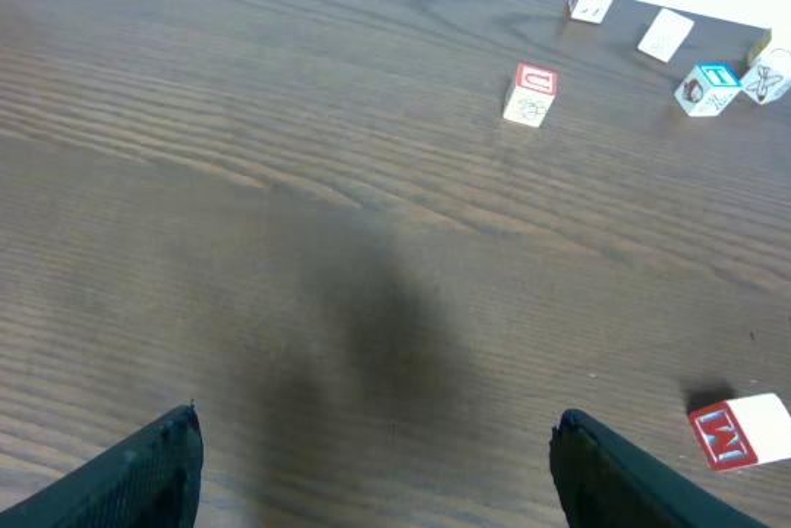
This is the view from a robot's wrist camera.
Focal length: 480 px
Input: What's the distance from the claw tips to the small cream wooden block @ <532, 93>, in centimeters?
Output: 31.7
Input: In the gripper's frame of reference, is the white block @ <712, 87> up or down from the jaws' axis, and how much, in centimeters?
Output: up by 3.3
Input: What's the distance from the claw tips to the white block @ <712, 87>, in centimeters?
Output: 42.8
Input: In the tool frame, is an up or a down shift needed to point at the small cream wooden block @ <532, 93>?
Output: up
